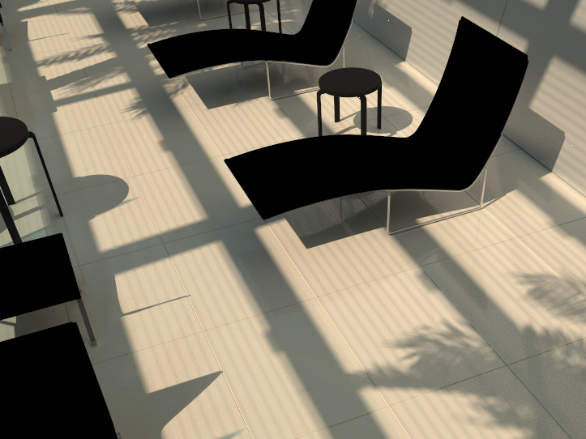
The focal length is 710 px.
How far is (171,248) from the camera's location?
5.59 meters

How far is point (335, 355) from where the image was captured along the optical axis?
4.45 metres

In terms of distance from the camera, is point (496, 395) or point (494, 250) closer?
point (496, 395)

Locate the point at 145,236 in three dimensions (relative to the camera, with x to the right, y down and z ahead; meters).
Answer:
(-1.17, 0.14, 5.75)

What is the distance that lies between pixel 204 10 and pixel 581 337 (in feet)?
23.6

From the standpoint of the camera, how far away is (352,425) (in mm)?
3948

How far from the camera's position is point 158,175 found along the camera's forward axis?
654 centimetres

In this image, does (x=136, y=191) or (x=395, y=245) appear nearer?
(x=395, y=245)

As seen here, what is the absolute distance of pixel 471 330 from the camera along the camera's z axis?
15.0 feet

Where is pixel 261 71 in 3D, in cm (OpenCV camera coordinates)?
(-34, -156, 829)

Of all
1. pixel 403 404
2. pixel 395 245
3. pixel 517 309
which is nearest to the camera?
pixel 403 404

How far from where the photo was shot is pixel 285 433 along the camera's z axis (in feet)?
12.9

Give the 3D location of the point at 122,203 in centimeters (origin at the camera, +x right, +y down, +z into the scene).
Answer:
(-143, -12, 618)

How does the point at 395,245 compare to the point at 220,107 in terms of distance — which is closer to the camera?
the point at 395,245

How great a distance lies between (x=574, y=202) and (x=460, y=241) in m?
1.08

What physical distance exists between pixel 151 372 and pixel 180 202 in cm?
202

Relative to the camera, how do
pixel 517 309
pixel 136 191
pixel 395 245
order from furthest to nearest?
pixel 136 191 → pixel 395 245 → pixel 517 309

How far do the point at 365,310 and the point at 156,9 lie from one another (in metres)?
6.71

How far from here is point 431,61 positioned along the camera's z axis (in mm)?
7806

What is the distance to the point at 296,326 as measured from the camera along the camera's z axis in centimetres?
471

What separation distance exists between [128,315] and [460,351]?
2.28 meters

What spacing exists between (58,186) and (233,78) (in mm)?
2509

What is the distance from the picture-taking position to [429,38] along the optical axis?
782 centimetres
